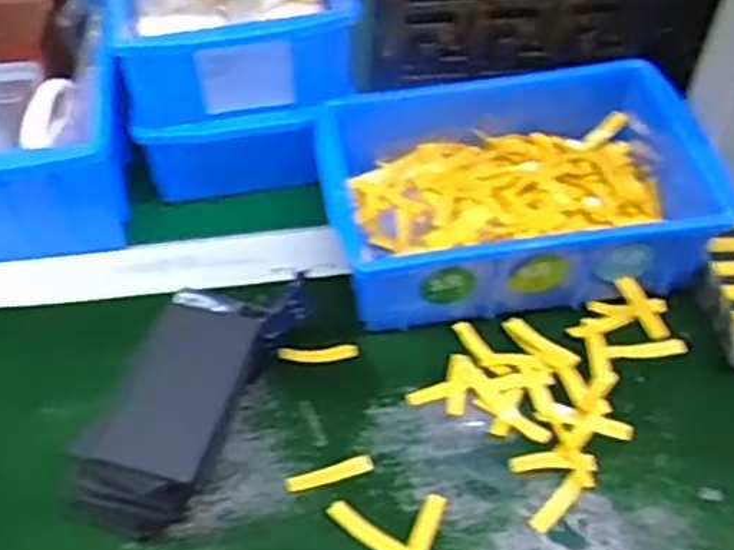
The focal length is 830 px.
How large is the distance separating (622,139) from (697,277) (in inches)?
4.22

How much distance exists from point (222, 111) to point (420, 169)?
119mm

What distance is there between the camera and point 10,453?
39.5cm

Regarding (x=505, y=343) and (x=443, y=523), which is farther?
(x=505, y=343)

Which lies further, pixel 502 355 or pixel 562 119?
pixel 562 119

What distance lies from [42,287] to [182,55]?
156 millimetres

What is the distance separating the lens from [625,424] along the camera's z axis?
404 mm

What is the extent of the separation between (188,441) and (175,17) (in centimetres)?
27.6

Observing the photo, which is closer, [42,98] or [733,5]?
[733,5]

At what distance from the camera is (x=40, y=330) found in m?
0.453

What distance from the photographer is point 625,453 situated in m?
0.396

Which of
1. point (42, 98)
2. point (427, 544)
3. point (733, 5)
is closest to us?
point (427, 544)

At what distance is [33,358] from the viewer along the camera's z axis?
1.443 ft

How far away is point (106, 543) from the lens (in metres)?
0.364

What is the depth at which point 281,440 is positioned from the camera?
0.403 metres

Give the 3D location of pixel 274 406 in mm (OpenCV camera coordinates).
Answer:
(-47, 67, 417)

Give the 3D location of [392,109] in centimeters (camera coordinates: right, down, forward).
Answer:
(1.4, -9.5, 48.2)

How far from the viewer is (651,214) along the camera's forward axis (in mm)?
461

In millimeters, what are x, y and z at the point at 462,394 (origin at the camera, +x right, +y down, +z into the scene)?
(47, 60, 415)

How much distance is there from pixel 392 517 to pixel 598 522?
0.092 metres

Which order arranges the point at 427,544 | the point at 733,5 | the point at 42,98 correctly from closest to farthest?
the point at 427,544 → the point at 733,5 → the point at 42,98

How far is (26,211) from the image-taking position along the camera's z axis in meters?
0.454

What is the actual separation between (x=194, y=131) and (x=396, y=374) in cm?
18.2
